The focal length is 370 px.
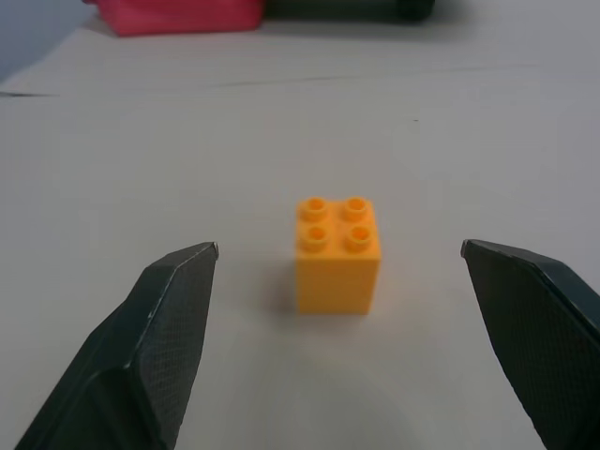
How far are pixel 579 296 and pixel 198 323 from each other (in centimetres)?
7.5

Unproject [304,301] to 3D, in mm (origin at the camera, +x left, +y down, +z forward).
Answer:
(-1, 28, 138)

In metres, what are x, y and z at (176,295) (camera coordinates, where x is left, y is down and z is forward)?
(0.024, 0.013, 0.071)

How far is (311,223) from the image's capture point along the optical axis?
13.5 centimetres

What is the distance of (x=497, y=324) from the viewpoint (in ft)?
0.271

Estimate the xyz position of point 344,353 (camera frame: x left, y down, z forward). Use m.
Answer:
(-0.015, 0.044, 0.127)

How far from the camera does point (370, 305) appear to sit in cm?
13.8

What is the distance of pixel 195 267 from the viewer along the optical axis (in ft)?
0.271

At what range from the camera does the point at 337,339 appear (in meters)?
0.132

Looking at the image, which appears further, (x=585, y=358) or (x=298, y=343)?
(x=298, y=343)

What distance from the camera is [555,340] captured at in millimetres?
65

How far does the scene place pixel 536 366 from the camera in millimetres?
69

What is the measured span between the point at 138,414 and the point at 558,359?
7.2cm

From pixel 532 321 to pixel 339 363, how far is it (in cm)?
6.8

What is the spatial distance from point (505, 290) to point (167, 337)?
0.230 feet

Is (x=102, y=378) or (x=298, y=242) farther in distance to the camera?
(x=298, y=242)

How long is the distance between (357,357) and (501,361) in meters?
0.053

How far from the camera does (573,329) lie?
0.061 meters

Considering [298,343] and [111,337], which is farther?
[298,343]

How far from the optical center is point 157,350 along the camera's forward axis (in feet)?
0.203
